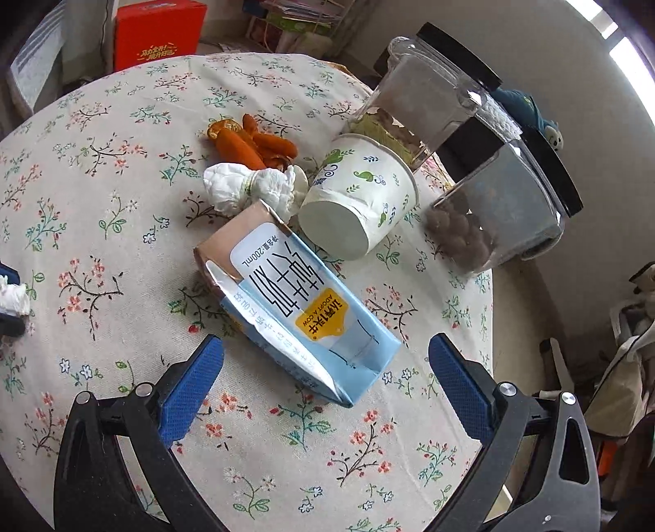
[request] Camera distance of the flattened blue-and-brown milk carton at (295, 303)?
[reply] 0.133 m.
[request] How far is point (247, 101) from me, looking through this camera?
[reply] 0.216 m.
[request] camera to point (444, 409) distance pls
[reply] 0.174 m.
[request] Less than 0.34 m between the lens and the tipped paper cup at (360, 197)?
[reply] Yes.
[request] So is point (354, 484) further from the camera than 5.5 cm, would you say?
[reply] Yes.
